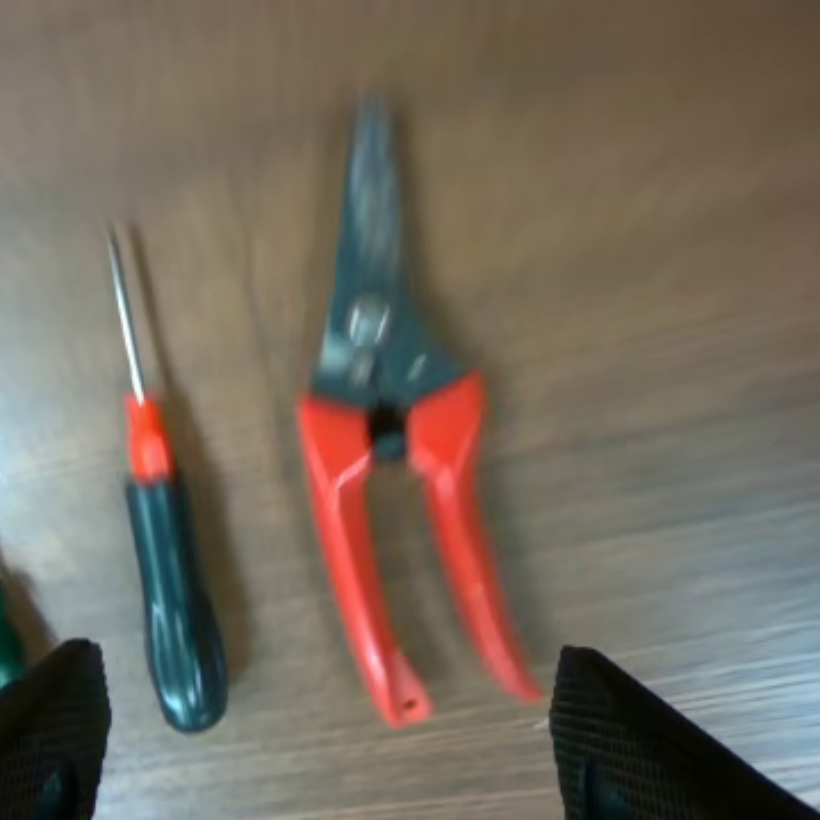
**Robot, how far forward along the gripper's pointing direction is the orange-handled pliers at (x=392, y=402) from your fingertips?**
~114 mm.

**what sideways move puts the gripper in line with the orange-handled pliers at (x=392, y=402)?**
Right 17 mm.

